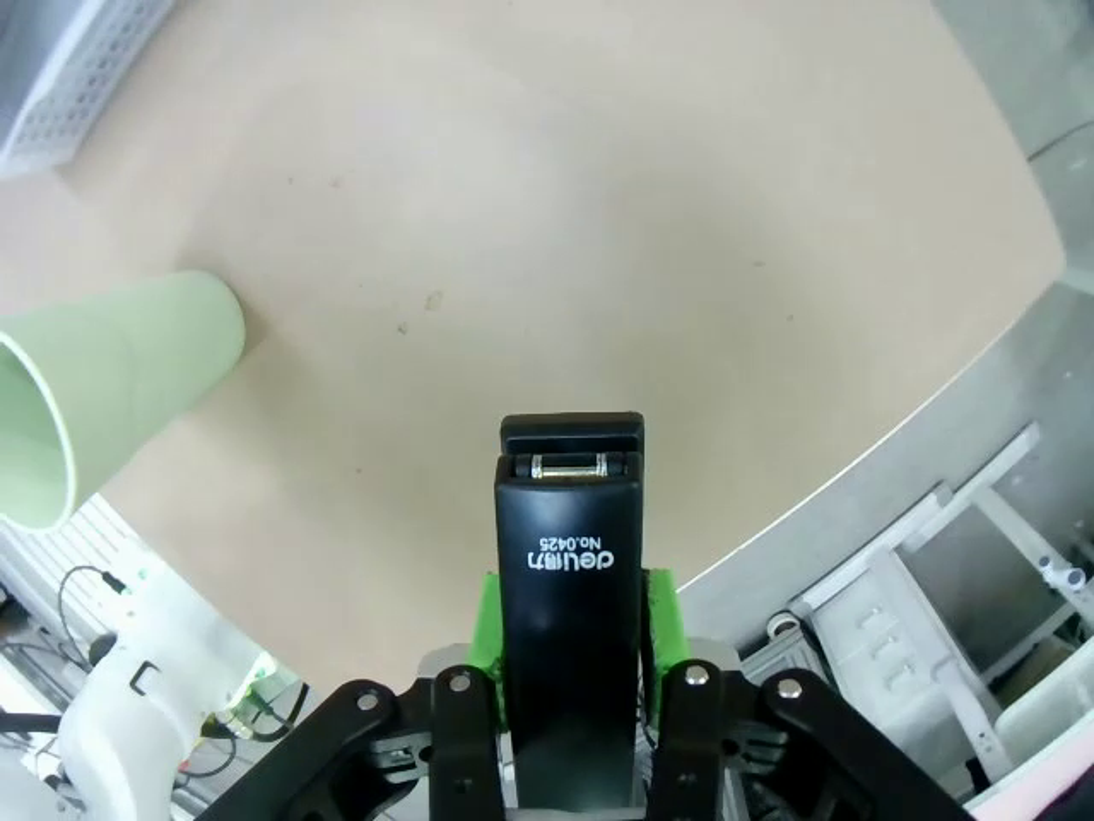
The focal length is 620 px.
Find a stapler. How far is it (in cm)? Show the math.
Pixel: (568, 567)
Edges: (499, 612), (640, 612)
Apparent size = 640 − 499 = 141 px
True size ≈ 2.9 cm
Depth = focal length × true size ÷ apparent size = 620 × 2.9 ÷ 141 = 12.8 cm
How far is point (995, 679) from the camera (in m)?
1.345
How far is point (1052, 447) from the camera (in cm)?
123.5
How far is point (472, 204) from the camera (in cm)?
28.6
